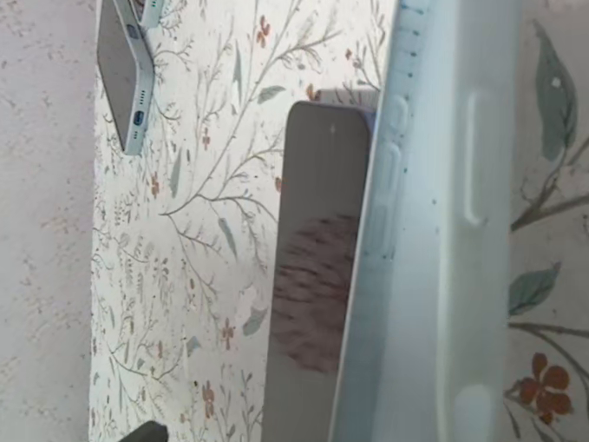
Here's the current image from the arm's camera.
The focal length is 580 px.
How far away from the viewer does the spot at (230, 250) sit? Report lengths in centimeters. Roughly is fine. Answer in JSON.
Answer:
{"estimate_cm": 32}
How far away from the viewer does the spot at (132, 329) sit? Report lengths in centimeters. Roughly is fine. Answer in JSON.
Answer:
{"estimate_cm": 51}
How far away from the viewer does the spot at (290, 156) sit? Report lengths in centimeters. Roughly is fine. Answer in JSON.
Answer:
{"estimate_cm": 22}
How far away from the viewer does the spot at (480, 393) sit? Report lengths in centimeters. Roughly is fine. Answer in JSON.
Answer:
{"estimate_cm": 8}
How far away from the viewer does the spot at (202, 303) sit? Report lengths in centimeters. Roughly is fine. Answer in JSON.
Answer:
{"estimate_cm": 36}
How far away from the viewer does the spot at (238, 213) sit? Report lengths in centimeters. Roughly is fine. Answer in JSON.
Answer:
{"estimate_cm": 31}
